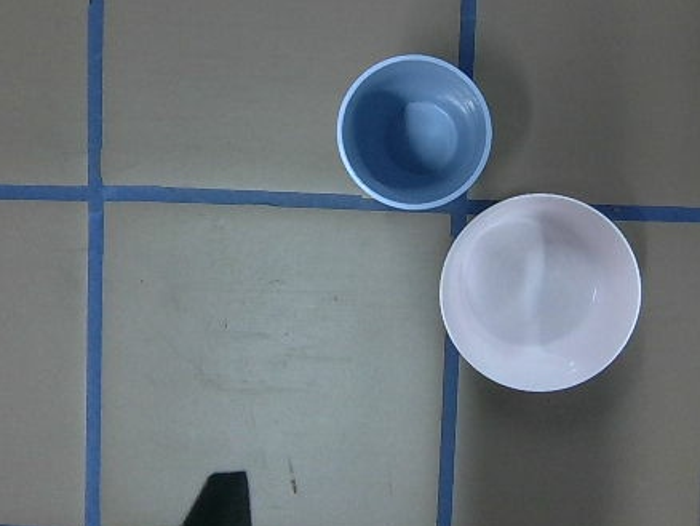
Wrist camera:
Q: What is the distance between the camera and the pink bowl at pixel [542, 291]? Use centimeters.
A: 48.3 centimeters
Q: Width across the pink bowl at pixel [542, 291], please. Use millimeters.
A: 124 millimeters
